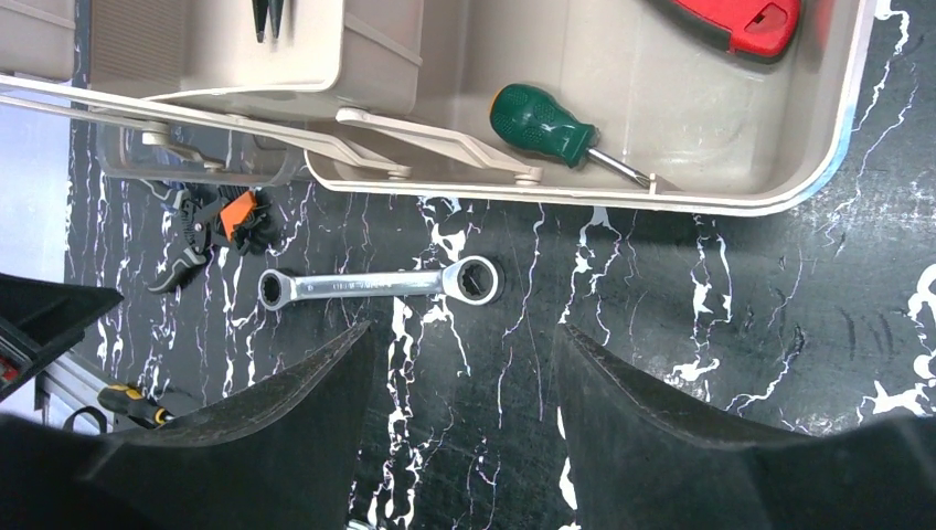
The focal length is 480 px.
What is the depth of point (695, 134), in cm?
24.5
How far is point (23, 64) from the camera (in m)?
0.179
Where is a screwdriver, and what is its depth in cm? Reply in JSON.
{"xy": [531, 122], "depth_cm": 25.6}
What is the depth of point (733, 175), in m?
0.237
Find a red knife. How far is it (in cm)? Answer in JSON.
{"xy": [745, 27], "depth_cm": 21.1}
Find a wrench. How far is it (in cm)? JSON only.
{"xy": [469, 281], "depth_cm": 31.4}
